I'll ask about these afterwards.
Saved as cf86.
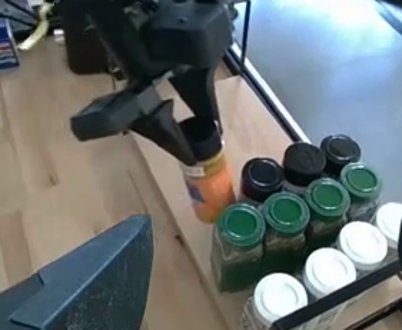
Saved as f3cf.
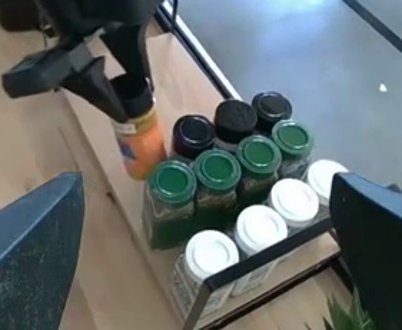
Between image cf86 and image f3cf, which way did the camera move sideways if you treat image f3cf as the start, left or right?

left

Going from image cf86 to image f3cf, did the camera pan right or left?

right

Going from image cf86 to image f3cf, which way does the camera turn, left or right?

right

